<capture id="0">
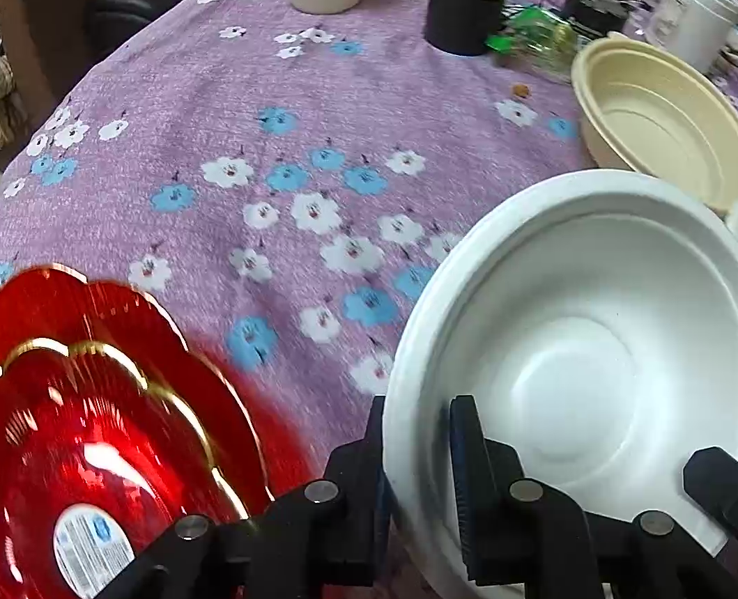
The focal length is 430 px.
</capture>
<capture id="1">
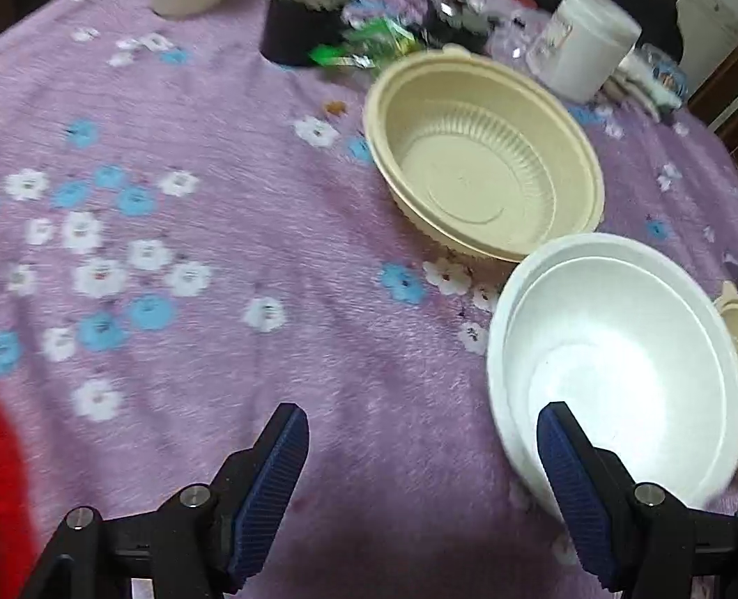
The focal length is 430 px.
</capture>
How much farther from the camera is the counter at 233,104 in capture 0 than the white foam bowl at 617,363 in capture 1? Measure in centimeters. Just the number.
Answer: 3.3
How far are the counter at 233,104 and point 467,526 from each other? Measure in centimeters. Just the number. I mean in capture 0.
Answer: 25.6
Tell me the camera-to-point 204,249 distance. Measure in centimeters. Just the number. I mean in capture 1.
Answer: 19.7
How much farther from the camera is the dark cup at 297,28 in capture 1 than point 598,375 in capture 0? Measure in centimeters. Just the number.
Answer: 11.9
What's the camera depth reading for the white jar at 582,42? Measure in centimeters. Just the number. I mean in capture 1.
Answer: 31.6
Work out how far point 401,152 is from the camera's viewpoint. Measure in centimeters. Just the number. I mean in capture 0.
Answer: 22.8
